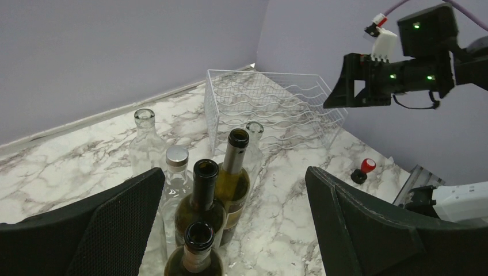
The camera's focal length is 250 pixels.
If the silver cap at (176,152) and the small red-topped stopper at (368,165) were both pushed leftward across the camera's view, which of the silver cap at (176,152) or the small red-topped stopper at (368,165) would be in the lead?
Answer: the silver cap
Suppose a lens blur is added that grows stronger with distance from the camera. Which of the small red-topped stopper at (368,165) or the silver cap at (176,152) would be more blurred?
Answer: the small red-topped stopper
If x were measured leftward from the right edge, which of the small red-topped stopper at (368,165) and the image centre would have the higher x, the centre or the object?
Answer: the centre
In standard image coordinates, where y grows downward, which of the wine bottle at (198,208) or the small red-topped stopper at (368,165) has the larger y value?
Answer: the wine bottle
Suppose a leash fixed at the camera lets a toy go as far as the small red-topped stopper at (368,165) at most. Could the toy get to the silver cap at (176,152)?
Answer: yes
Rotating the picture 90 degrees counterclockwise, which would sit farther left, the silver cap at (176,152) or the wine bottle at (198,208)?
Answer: the silver cap
